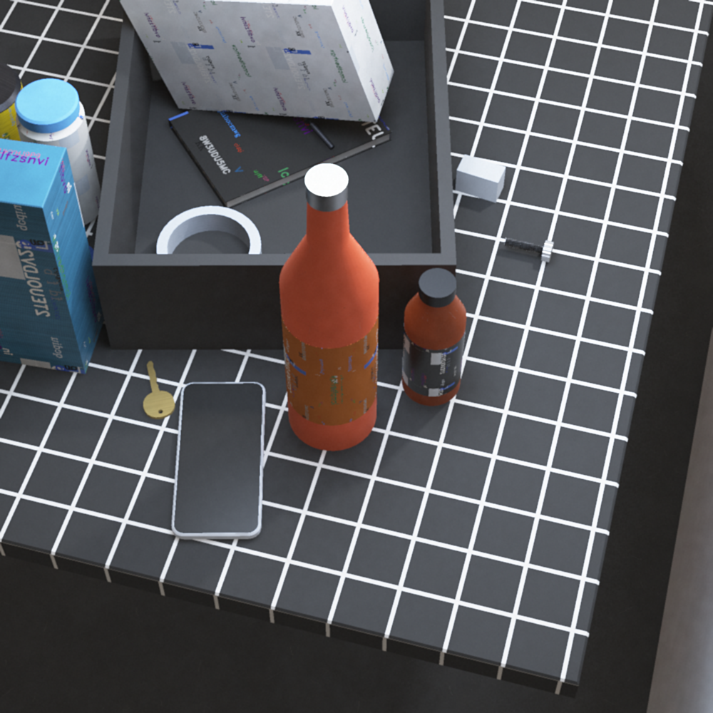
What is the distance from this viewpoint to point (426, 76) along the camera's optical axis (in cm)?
153.8

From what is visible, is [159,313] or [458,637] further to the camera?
[159,313]

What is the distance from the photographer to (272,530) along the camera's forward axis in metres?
1.26

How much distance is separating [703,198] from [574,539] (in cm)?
146.5

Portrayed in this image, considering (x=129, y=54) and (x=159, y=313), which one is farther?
(x=129, y=54)

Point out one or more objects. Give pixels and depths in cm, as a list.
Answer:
- bottle [329,322]: 114.9 cm
- book [266,148]: 147.8 cm

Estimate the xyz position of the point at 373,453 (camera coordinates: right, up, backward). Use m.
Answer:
(0.014, -0.082, -1.298)

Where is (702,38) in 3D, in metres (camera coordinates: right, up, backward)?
(0.358, 0.329, -1.586)

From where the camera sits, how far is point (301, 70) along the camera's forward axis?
1.40 metres

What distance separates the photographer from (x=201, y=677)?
2.10m

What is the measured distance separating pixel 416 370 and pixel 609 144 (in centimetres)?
36.4

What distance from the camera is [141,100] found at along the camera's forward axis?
4.812ft

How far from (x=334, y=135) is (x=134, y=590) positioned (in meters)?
0.93

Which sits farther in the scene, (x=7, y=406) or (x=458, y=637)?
(x=7, y=406)

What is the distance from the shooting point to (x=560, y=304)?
4.555 ft

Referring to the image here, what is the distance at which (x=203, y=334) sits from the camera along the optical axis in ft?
4.40

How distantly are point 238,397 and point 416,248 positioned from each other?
23.1 centimetres

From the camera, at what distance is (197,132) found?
1490 mm
